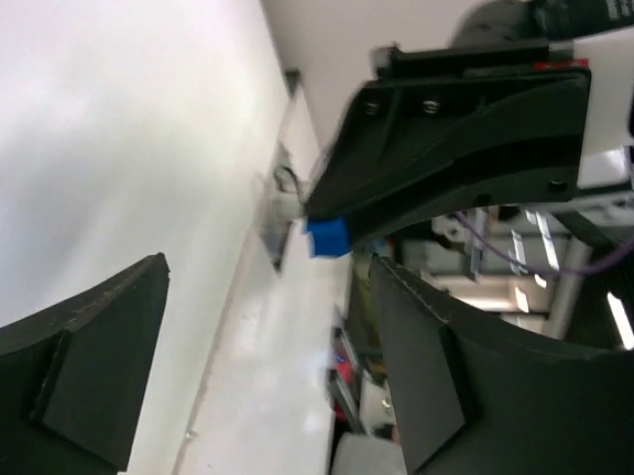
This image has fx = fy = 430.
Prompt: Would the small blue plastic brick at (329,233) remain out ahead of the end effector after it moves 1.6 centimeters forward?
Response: Yes

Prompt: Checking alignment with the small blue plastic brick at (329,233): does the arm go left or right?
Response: right

